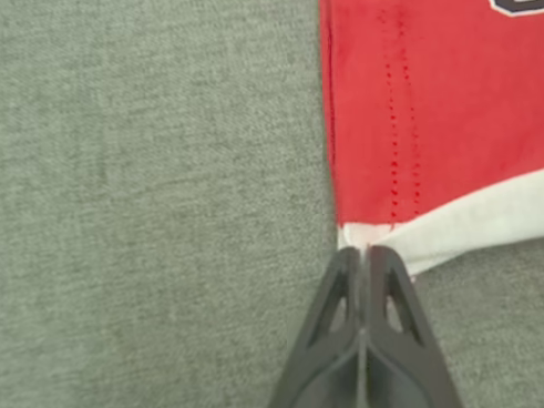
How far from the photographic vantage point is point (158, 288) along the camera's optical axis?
0.368ft

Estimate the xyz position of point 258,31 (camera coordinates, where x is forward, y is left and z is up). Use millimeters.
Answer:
(133, 3, 41)

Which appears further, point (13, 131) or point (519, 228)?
point (13, 131)

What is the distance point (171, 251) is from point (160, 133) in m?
0.03

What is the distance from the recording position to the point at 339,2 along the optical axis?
5.18 inches

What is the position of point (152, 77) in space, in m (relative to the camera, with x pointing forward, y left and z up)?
(0.130, 0.027, 0.029)

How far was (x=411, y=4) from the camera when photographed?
13.0 centimetres

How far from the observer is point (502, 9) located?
0.416 ft

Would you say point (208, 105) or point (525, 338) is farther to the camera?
point (208, 105)

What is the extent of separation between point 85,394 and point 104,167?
0.150ft

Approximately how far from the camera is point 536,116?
115mm

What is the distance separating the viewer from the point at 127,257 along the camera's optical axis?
0.12 meters

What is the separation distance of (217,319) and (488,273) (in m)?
0.06

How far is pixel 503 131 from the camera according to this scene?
0.376ft

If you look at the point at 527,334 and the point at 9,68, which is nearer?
the point at 527,334

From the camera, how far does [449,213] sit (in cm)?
10.6

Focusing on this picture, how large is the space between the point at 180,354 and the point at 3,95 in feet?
0.24

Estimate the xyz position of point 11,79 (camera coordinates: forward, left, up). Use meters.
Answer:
(0.133, 0.059, 0.028)

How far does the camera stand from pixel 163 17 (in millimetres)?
137

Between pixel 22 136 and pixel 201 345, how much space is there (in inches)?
2.41
